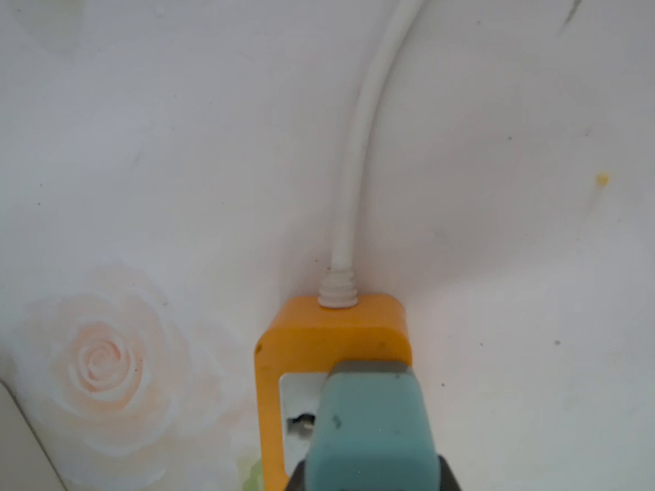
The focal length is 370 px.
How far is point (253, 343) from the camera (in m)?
0.158
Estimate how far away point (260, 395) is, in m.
0.122
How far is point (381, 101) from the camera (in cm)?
13.5
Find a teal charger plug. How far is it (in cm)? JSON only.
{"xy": [374, 461], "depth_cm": 7.5}
